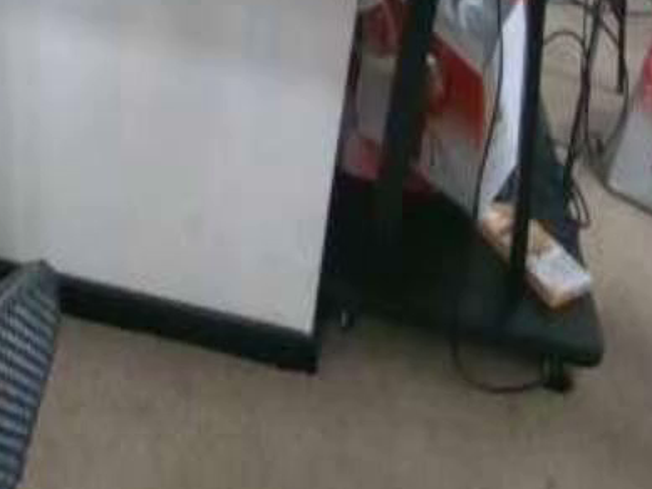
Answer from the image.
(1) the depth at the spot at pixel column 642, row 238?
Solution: ~59.8 in
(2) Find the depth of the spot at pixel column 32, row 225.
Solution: ~41.5 in
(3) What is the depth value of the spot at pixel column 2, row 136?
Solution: ~39.4 in
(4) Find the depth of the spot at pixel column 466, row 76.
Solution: ~43.3 in
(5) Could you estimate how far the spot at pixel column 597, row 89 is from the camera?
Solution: ~75.4 in
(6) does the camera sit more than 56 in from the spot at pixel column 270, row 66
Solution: no
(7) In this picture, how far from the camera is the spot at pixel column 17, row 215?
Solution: ~41.3 in
